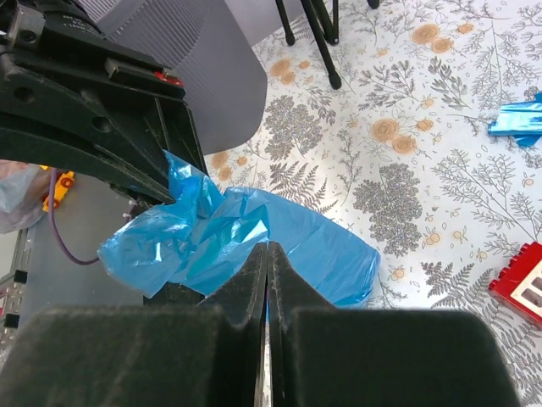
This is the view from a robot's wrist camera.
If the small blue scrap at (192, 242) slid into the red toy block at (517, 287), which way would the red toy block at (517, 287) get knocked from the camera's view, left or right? Right
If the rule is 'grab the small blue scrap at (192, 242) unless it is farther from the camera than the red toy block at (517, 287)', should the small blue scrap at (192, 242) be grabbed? Yes
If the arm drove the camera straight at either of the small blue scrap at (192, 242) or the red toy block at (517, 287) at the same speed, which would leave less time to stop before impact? The small blue scrap
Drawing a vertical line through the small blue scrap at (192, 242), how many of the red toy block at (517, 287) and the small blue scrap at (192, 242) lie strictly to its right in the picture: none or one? One
